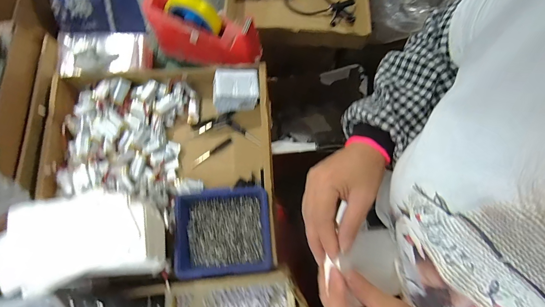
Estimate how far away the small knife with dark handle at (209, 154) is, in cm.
51.8
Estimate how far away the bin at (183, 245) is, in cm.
45.6
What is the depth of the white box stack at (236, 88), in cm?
52.2
